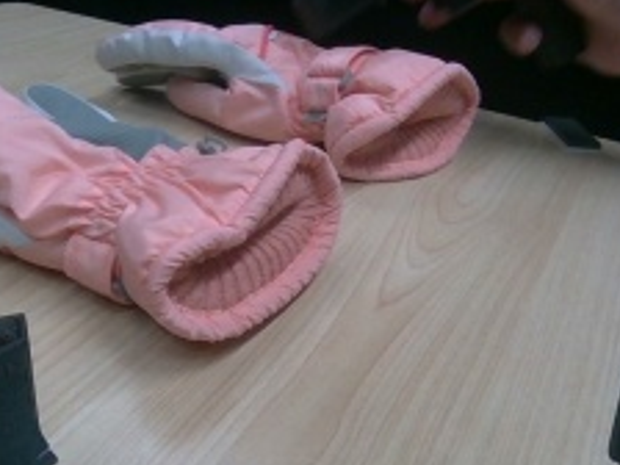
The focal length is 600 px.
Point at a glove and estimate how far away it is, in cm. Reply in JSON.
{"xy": [377, 103], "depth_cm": 28.4}
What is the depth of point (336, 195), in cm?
22.9
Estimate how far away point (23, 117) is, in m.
0.219
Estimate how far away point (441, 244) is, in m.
0.261
